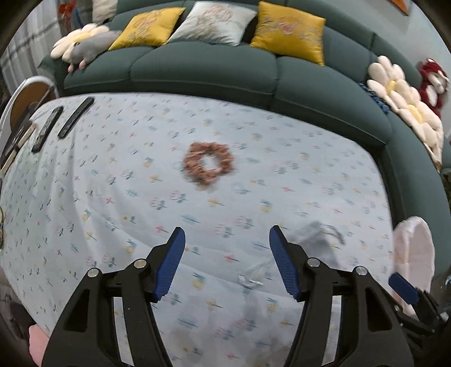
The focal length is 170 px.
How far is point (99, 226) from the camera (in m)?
0.20
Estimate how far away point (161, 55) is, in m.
0.65
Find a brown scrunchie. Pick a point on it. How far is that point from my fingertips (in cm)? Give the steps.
Where the fingertips would meet: at (225, 228), depth ~ 13.1 cm
Brown scrunchie: at (194, 168), depth ~ 25.0 cm
Ahead = object depth - fingertip depth = 25.0 - 13.1 = 11.9 cm
Right of the fingertips ~ -4.5 cm
Down from the fingertips ~ -5.6 cm
Total distance = sqrt(ahead**2 + right**2 + down**2) = sqrt(11.9**2 + (-4.5)**2 + (-5.6)**2) = 13.9 cm
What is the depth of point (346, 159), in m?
0.32
